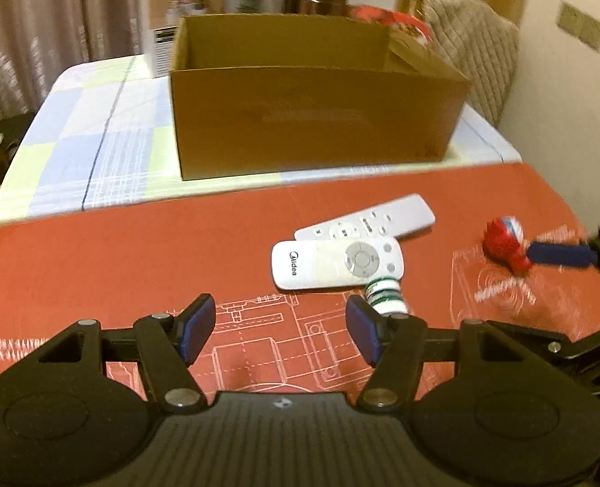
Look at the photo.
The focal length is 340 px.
What distance is the red mat at (110, 275) from the camera at in cm?
Answer: 26.3cm
What distance is the small white bottle at (386, 296) from the camera at in cm?
Answer: 25.5cm
What distance is the surface at (428, 384) from the camera at in cm?
Answer: 23.6cm
What distance is the cardboard box at (314, 122) from the camera at in cm?
Answer: 32.7cm
What distance is the surface at (391, 148) from the camera at in cm?
Answer: 38.6cm
